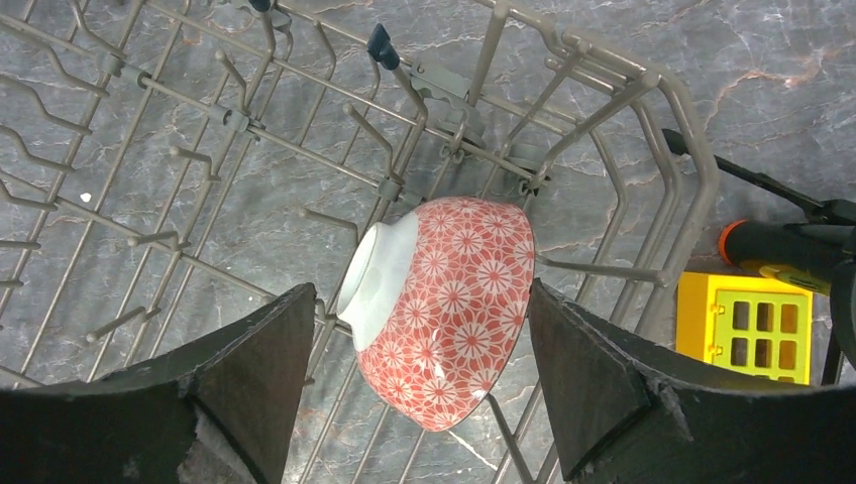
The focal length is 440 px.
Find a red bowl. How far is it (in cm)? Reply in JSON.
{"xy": [444, 303], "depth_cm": 16.5}
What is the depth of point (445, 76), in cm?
21.8
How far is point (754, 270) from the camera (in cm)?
26.5
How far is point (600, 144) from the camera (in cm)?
25.8
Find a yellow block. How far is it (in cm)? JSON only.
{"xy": [745, 325], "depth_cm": 26.3}
